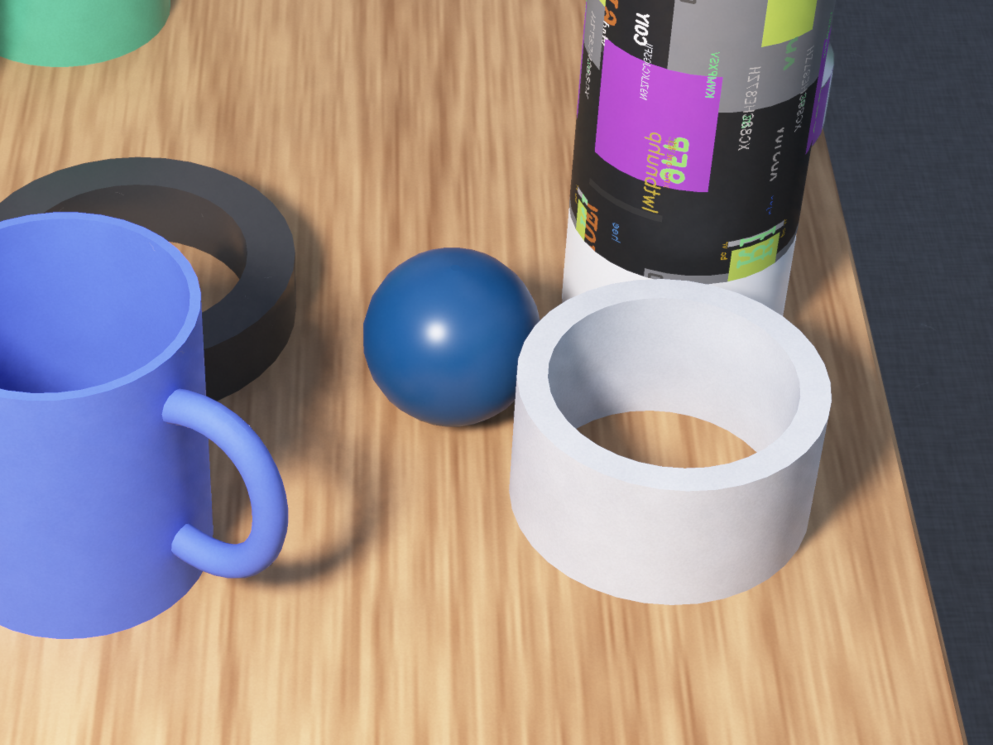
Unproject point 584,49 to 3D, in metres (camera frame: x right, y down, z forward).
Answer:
(0.027, -0.101, 0.728)

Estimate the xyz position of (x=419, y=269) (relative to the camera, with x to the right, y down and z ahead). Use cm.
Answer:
(-2.4, -3.2, 72.5)

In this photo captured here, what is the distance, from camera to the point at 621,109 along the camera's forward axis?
0.72 m

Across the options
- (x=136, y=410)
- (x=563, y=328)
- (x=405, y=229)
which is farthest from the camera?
(x=405, y=229)

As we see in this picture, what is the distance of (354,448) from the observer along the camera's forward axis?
74.3 centimetres

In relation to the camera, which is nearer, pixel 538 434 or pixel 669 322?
pixel 538 434

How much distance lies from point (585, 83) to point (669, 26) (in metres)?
0.05

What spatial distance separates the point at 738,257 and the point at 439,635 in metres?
0.16

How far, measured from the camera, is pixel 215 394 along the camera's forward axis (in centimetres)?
75.4

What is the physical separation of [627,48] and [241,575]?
19.4 cm

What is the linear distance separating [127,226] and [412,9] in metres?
0.29

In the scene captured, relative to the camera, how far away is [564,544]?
0.70m

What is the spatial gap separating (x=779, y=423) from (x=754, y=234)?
0.06m

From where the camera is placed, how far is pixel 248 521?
2.354 ft

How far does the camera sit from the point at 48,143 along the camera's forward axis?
0.85 m

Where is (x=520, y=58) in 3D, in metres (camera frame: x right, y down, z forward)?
(0.009, -0.122, 0.910)

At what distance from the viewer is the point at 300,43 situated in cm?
91.0

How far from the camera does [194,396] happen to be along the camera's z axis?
0.64m

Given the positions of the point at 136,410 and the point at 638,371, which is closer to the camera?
the point at 136,410

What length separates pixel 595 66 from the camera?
28.35 inches

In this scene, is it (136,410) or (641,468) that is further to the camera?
(641,468)

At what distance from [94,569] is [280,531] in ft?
0.19

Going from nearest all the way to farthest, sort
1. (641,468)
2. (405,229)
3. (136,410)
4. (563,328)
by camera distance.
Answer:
(136,410) → (641,468) → (563,328) → (405,229)
